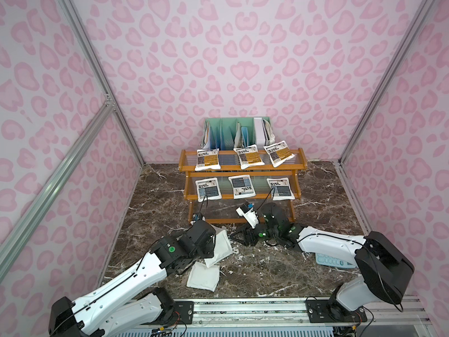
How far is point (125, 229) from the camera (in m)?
0.971
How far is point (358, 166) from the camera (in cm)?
113.9
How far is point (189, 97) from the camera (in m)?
0.981
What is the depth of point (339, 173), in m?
1.209
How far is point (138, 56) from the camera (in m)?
0.844
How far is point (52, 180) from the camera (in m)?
0.643
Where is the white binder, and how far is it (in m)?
(258, 124), 1.038 m
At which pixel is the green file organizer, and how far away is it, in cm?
(226, 133), 110.6 cm
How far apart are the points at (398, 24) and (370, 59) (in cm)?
12.5
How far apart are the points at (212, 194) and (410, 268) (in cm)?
64.4
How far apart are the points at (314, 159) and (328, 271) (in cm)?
66.0
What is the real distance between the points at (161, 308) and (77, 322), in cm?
27.3
